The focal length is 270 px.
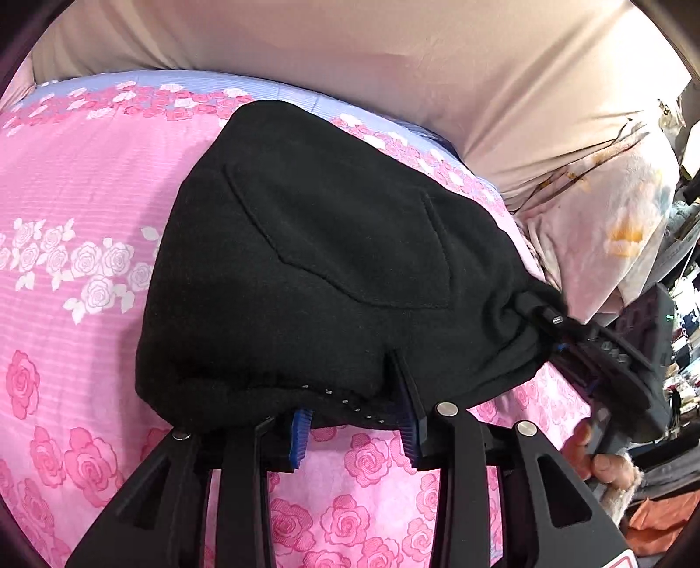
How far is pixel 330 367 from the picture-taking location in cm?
10.1

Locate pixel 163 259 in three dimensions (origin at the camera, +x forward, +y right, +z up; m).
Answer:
(0.089, -0.073, 0.014)

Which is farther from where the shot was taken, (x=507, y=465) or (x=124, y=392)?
(x=124, y=392)

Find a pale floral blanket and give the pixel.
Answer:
(613,219)

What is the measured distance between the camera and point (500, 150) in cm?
46.1

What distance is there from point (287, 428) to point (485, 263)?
0.625 ft

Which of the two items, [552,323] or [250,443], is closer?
[250,443]

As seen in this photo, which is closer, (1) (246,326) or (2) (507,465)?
(2) (507,465)

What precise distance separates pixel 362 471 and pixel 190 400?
0.340 ft

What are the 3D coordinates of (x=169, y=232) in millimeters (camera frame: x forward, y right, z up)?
(97, -78, 27)

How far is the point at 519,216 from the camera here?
1.950 feet

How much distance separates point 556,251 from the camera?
0.498 meters

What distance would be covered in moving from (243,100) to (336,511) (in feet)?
1.473

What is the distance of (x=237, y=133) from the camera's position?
148 mm

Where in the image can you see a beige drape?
[394,44]

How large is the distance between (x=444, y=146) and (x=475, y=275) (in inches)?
18.82

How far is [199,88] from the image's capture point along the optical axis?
0.262 meters

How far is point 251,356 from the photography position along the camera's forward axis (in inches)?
3.31

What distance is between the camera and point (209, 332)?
8.0cm

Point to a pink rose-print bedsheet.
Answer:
(88, 197)
